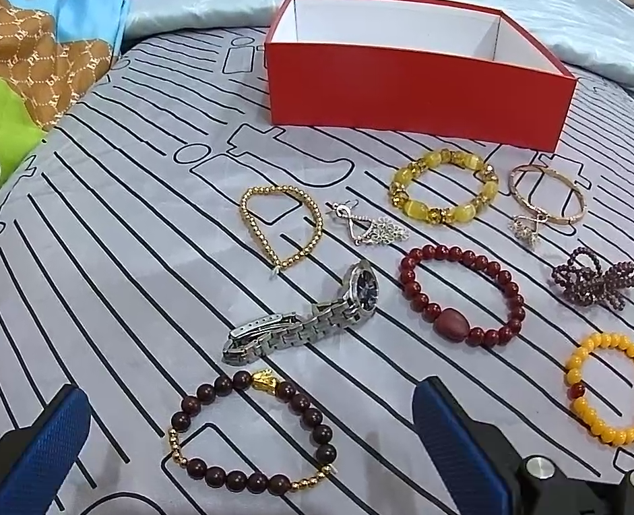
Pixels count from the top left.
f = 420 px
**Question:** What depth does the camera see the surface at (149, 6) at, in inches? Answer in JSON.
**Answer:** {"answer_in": 17.5}

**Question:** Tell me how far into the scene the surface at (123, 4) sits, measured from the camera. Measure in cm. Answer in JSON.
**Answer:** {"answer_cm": 44.4}

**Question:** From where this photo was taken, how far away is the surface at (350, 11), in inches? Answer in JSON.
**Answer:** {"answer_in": 14.8}

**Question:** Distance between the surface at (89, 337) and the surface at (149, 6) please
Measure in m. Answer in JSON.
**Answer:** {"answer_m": 0.474}

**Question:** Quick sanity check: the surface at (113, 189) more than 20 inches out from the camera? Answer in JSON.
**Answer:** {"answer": false}

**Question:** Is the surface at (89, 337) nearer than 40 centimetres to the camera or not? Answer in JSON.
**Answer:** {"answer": true}

